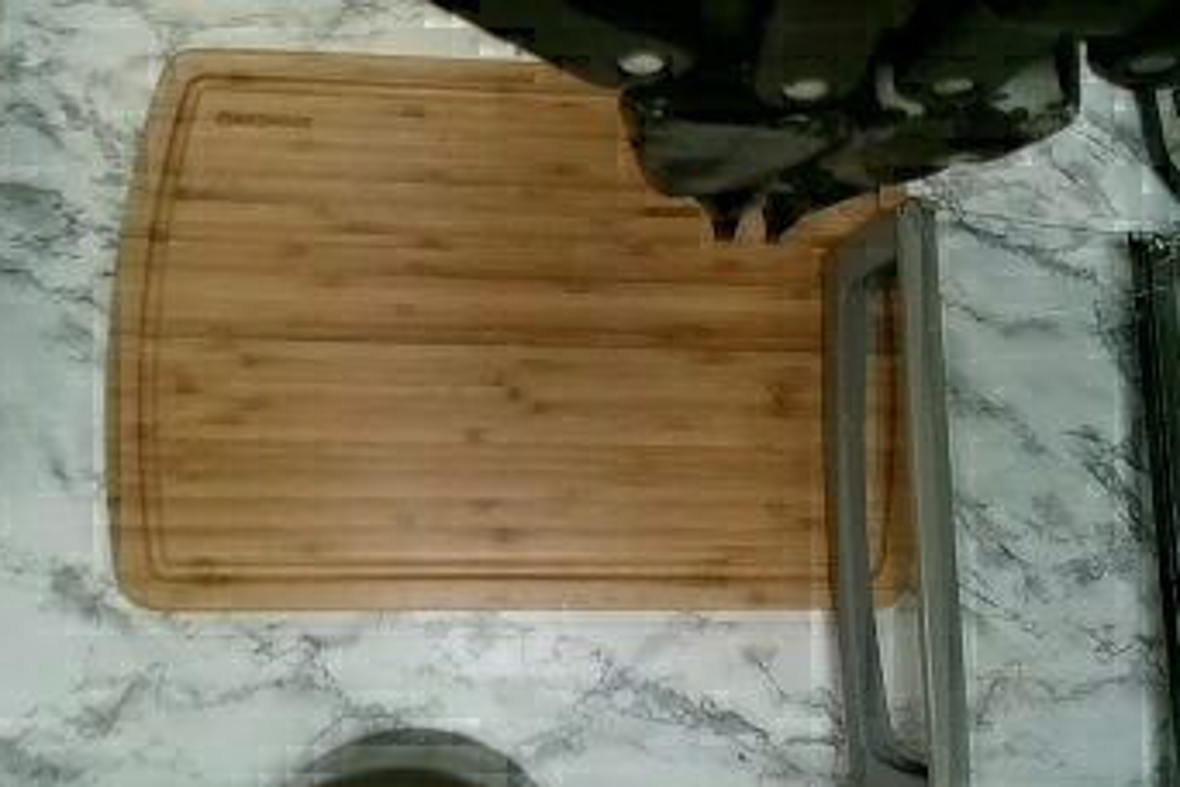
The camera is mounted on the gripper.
Judging by the image, how wide do you think the wooden cutting board @ (464, 405) is in cm?
36.6cm.

Estimate depth: the wooden cutting board @ (464, 405). (in cm)
55.0cm.

